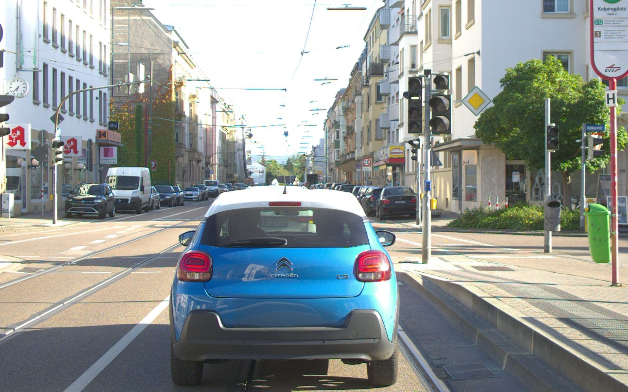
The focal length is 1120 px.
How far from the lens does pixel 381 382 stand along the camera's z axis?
318 inches

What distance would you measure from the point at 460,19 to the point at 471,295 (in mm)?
43859

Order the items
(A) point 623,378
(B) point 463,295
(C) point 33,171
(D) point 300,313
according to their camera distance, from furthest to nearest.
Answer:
(C) point 33,171 > (B) point 463,295 > (D) point 300,313 > (A) point 623,378

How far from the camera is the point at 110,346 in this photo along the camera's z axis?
10299mm

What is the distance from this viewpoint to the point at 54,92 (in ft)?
182

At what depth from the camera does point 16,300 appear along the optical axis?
14526 millimetres

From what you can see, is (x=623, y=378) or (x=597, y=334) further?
(x=597, y=334)

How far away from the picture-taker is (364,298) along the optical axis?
7.75 meters

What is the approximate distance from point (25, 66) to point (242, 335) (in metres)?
43.4

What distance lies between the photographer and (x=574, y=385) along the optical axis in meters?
7.81

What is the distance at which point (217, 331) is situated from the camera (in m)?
7.68

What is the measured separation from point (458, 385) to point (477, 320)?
110 inches

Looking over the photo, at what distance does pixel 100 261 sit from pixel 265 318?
46.4ft

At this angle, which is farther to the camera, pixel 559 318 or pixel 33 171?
pixel 33 171

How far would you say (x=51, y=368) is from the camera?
9.12 metres

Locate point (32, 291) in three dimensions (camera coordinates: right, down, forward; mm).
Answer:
(-3866, 1374, 15488)

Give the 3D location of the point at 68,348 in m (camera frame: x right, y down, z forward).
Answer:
(-2.20, 1.40, 10.10)

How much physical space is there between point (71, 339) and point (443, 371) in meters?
3.70

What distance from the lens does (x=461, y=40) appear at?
55092mm

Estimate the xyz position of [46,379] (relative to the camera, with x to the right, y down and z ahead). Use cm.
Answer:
(-203, 143, 857)

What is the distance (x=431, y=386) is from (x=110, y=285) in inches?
373

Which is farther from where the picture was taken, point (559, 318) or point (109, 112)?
point (109, 112)

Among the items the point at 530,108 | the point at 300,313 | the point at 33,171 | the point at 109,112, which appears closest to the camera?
the point at 300,313
